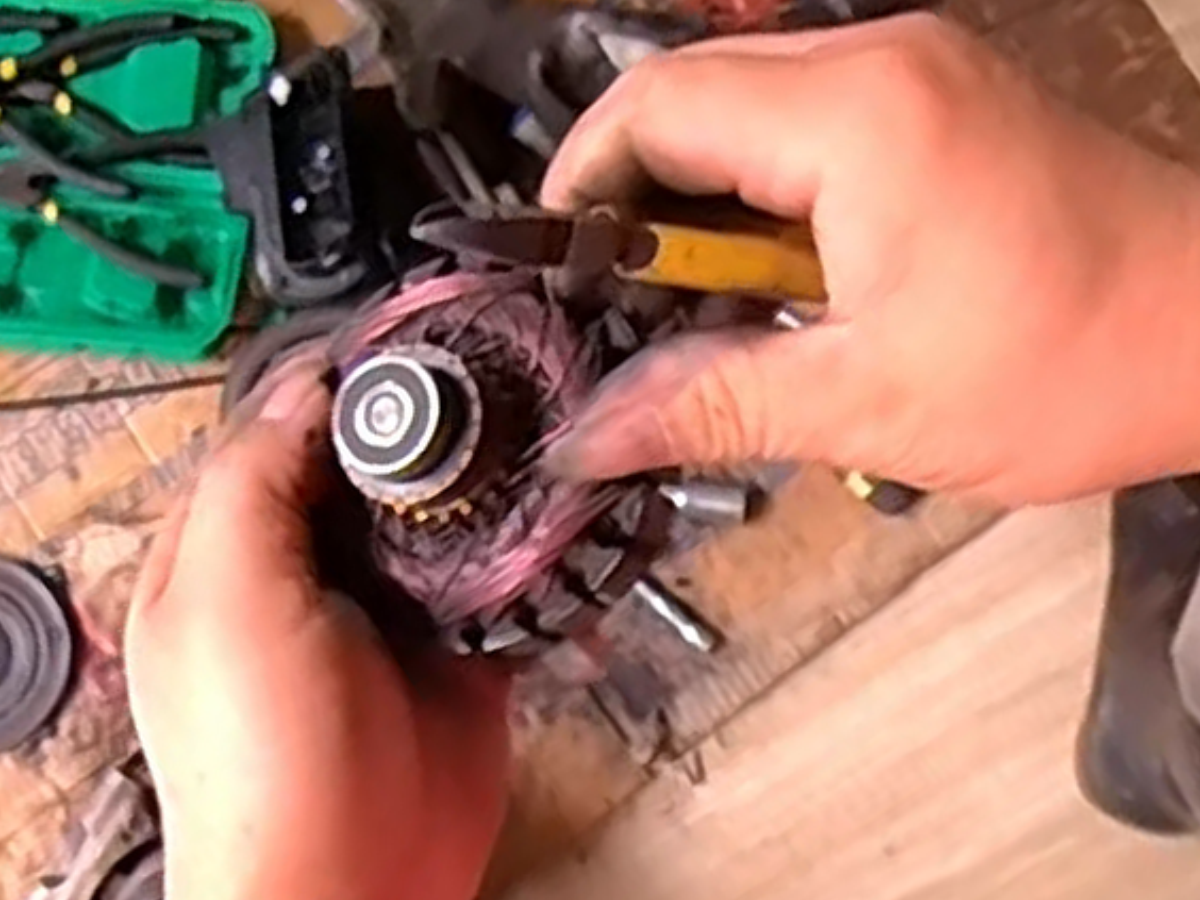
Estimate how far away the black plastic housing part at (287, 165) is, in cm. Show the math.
Opposite edges: (275, 71), (301, 309)
Physical span ≈ 12.5 cm
Apparent span = √((301 − 275)² + (309 − 71)²) = 239 px
Focal length ≈ 1480 px
Distance from the camera = focal length × physical span ÷ apparent span = 1480 × 12.5 ÷ 239 = 77.4 cm
